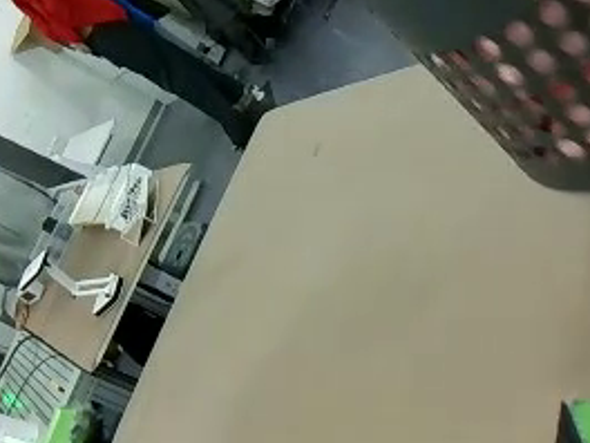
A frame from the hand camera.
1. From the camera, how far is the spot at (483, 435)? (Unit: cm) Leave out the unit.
59.0
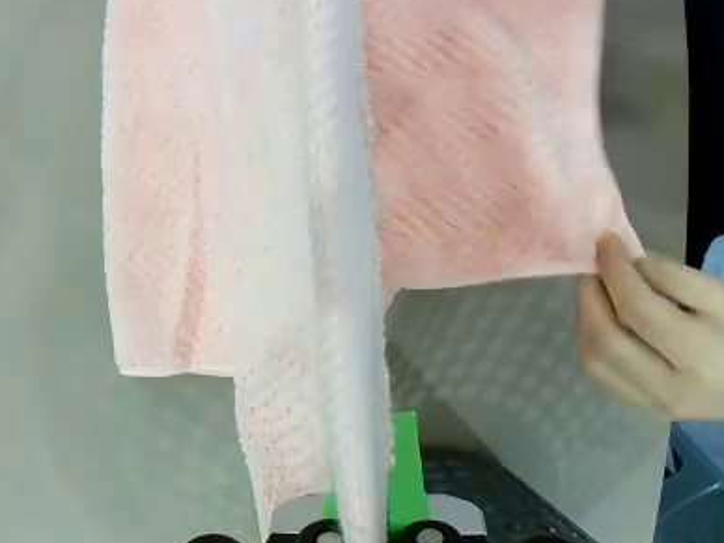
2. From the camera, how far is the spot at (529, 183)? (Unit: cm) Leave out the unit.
39.8
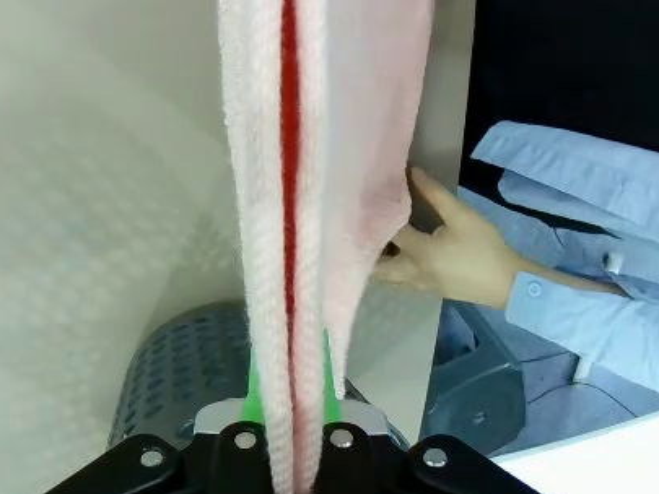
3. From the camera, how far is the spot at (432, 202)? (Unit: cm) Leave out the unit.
49.5
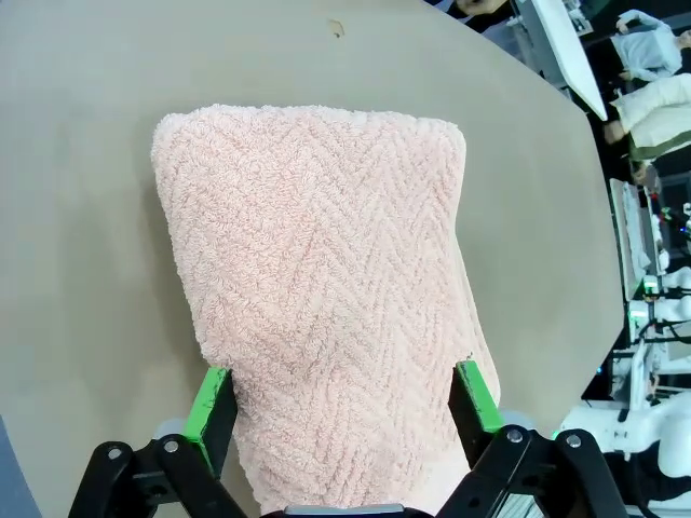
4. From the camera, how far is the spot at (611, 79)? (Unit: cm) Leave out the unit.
226.3
